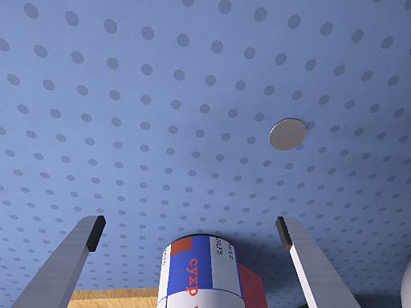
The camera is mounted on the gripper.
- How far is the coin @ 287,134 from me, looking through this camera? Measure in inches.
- 5.7 in
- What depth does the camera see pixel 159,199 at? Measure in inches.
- 7.1 in
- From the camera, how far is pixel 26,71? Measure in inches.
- 4.6 in
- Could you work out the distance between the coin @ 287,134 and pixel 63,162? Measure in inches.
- 6.0 in
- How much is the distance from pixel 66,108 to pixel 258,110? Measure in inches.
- 4.5 in
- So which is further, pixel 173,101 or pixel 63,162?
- pixel 63,162
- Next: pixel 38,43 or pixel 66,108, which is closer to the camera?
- pixel 38,43
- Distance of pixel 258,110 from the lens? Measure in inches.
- 5.3 in
